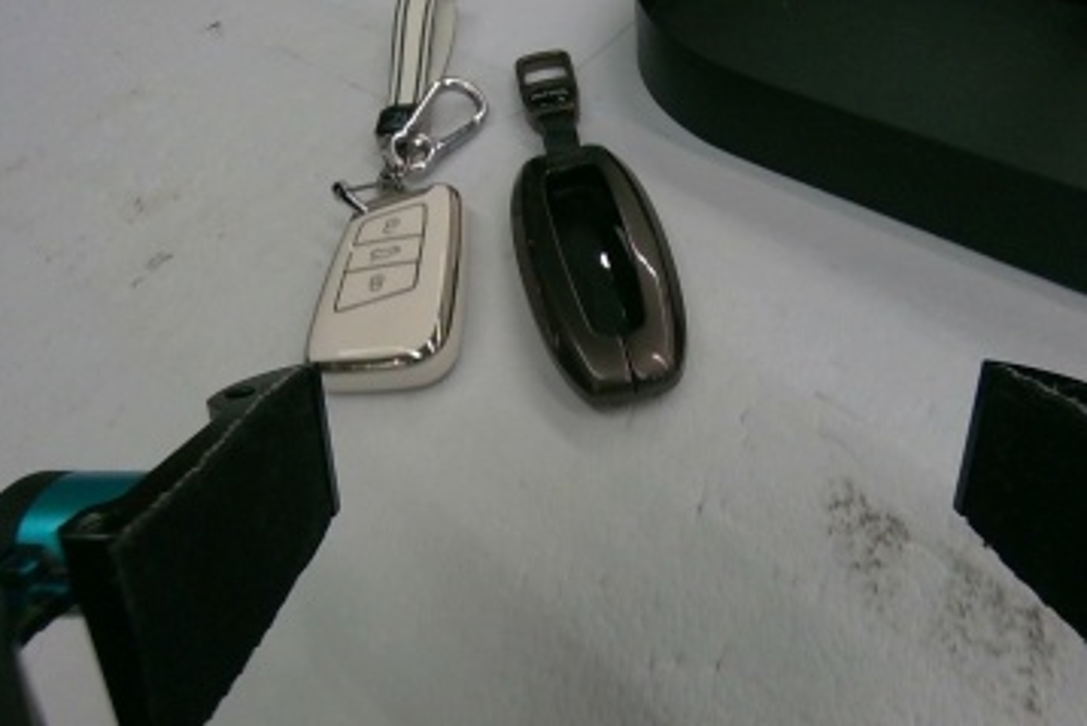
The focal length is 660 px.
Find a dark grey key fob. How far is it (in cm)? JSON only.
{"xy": [593, 256], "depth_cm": 18.1}
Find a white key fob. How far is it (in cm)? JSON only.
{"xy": [387, 317], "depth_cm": 17.3}
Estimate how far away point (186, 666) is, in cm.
6.2
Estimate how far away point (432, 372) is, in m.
0.17
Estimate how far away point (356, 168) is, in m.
0.23
